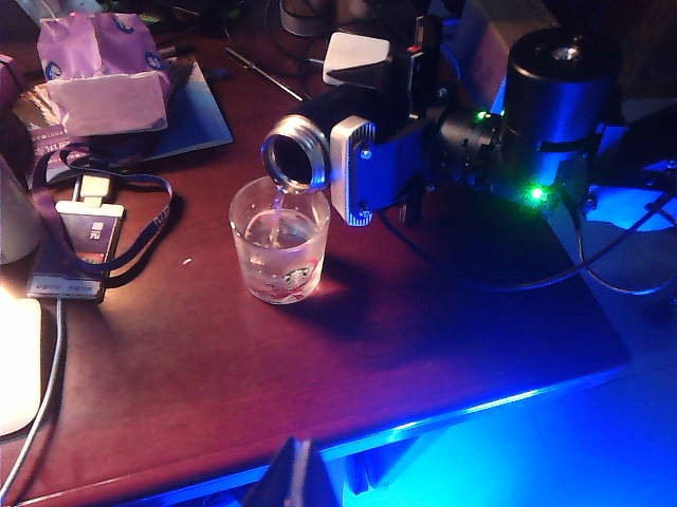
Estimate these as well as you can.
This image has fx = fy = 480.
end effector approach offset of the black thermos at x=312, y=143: 248 mm
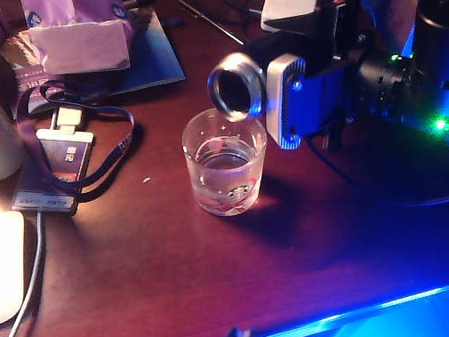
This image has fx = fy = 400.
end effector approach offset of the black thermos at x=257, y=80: 250 mm
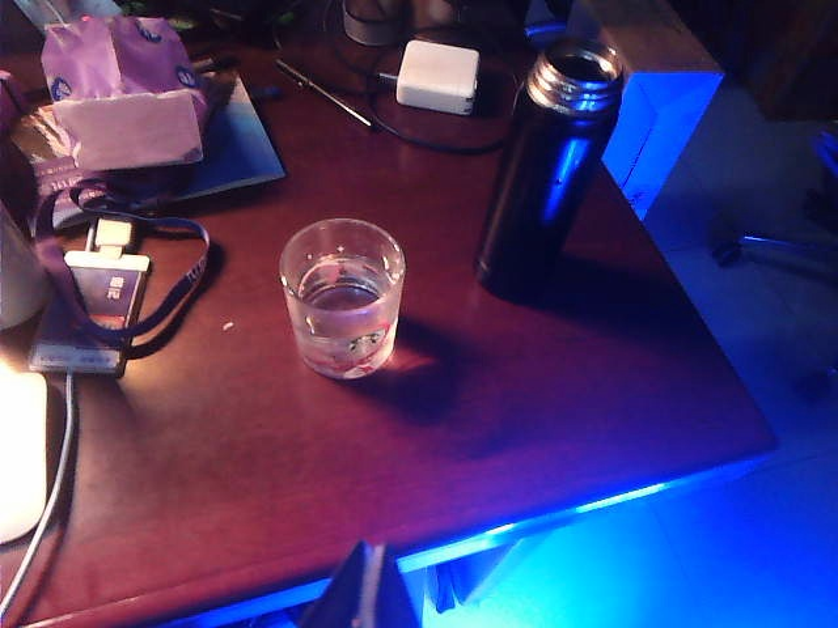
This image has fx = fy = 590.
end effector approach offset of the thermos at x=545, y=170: 312 mm
